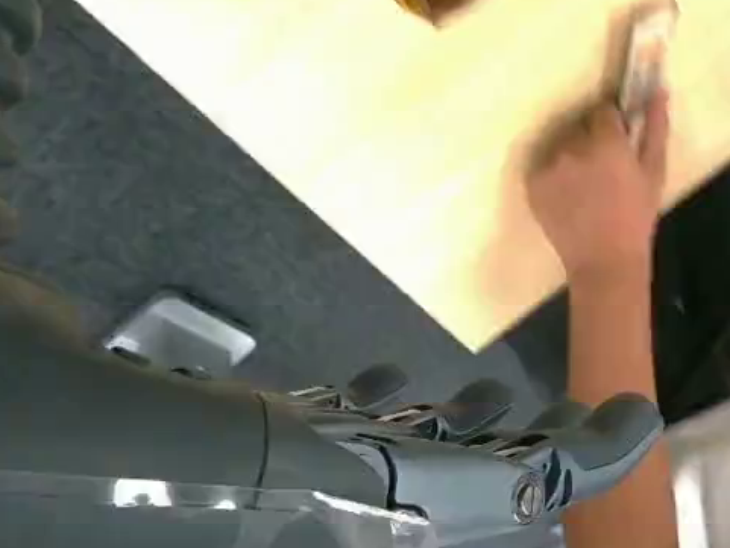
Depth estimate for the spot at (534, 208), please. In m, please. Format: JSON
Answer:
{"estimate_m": 0.501}
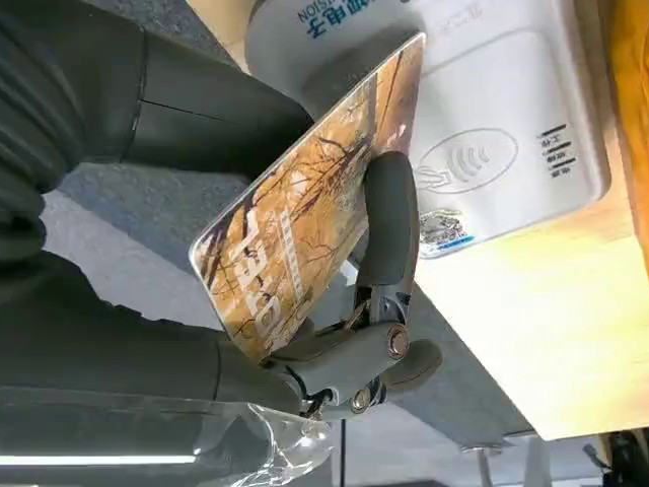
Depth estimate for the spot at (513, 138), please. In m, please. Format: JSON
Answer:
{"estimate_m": 0.150}
